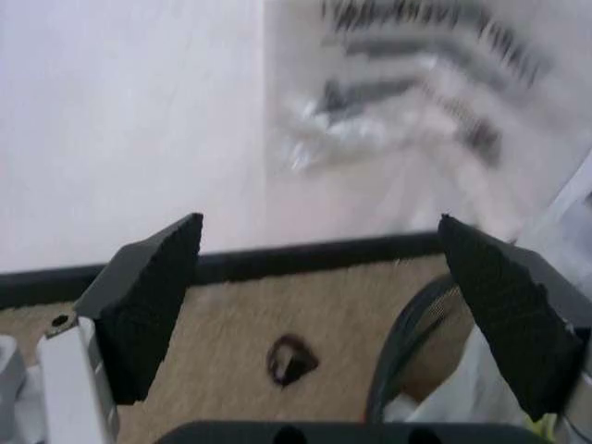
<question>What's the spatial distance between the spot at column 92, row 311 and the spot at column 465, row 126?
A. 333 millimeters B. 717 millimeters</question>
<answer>A</answer>
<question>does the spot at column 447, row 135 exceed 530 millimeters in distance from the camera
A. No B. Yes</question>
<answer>A</answer>
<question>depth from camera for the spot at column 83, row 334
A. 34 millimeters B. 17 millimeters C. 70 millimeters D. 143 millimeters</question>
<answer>C</answer>
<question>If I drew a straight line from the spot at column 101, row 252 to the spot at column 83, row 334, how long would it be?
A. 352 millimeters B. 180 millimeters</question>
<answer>A</answer>
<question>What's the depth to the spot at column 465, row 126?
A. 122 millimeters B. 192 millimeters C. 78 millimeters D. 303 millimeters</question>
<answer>D</answer>
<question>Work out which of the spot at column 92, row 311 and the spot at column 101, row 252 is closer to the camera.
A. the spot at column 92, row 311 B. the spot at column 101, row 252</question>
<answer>A</answer>
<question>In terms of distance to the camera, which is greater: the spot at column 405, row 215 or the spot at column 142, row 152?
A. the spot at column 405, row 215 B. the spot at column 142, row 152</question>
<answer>A</answer>
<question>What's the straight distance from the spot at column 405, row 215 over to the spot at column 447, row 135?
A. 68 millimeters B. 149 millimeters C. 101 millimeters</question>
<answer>B</answer>
